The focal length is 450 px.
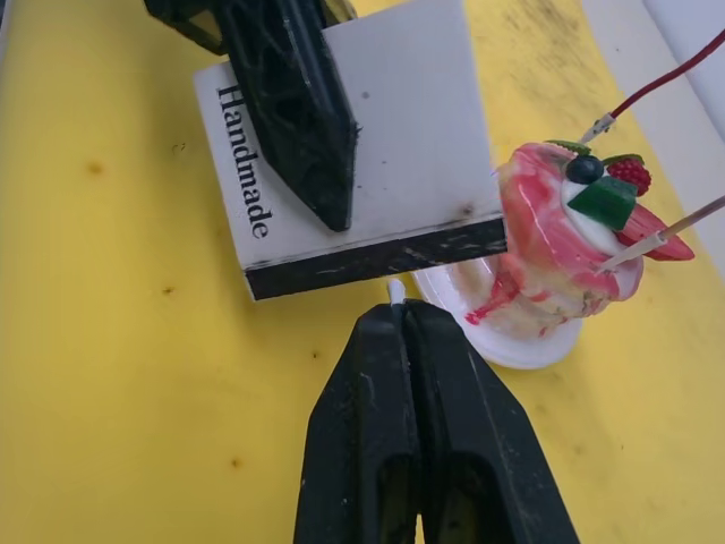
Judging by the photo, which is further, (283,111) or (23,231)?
(23,231)

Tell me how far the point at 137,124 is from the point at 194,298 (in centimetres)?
8.4

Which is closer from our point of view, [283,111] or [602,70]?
[283,111]

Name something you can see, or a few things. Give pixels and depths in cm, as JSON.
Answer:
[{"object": "match", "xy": [394, 291], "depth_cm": 11.4}]

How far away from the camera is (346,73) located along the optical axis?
12.7 centimetres

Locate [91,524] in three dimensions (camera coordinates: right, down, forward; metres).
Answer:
(-0.081, 0.076, 0.130)

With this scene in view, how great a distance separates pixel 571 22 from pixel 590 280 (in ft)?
1.359

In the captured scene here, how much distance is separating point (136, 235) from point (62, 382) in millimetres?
58

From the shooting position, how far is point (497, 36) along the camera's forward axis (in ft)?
1.239

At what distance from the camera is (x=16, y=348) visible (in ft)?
0.455

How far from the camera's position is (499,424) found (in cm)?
6.5

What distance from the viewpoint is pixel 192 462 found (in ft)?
0.484

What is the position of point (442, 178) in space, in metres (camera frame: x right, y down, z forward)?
(0.023, -0.026, 0.127)

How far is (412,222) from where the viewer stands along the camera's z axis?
0.132 metres

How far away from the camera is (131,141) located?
18.5 centimetres

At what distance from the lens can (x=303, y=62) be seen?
0.118 meters
